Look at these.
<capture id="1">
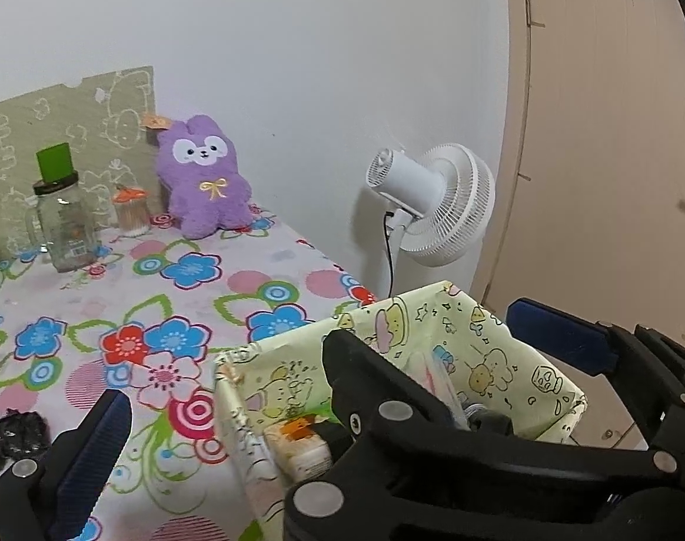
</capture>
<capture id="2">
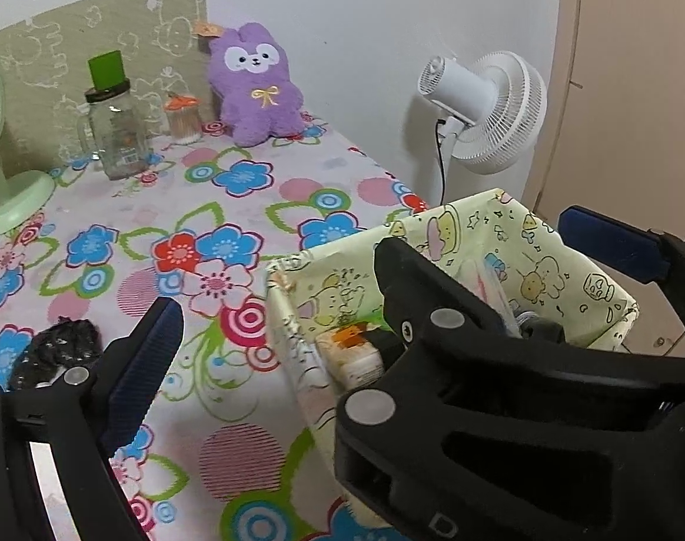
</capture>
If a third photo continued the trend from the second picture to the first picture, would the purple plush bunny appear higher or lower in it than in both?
lower
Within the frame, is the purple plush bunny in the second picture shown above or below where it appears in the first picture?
above
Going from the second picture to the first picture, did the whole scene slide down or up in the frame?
down
